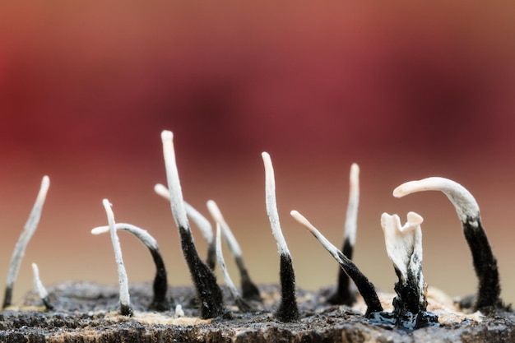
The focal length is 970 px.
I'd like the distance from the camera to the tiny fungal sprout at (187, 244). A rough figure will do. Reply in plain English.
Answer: From the lens, the tiny fungal sprout at (187, 244) is about 19 cm away.
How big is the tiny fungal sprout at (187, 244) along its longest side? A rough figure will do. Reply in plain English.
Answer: The estimated length of the tiny fungal sprout at (187, 244) is 4 cm.
